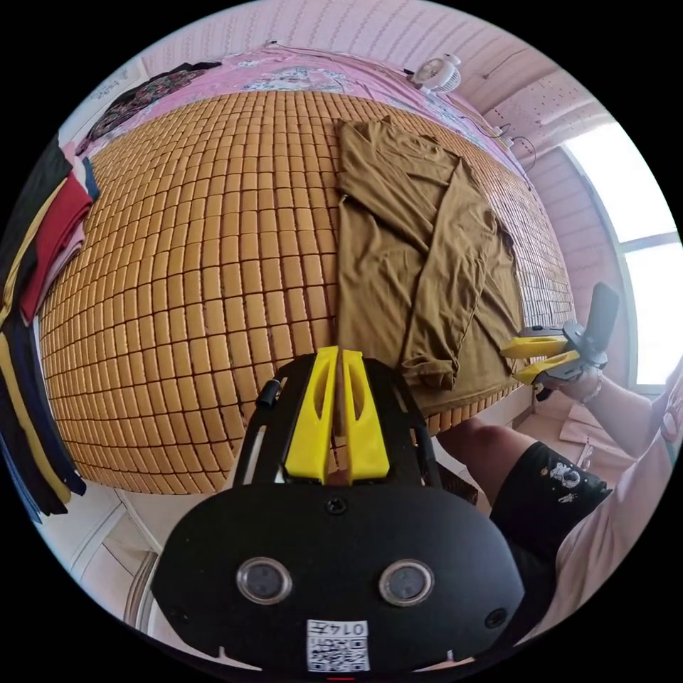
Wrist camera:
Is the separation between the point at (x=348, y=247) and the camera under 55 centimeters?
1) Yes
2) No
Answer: 1
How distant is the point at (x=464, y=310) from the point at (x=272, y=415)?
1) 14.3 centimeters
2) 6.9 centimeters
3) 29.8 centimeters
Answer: 3
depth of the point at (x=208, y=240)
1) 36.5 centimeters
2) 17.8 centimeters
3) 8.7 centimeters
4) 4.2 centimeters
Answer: 2
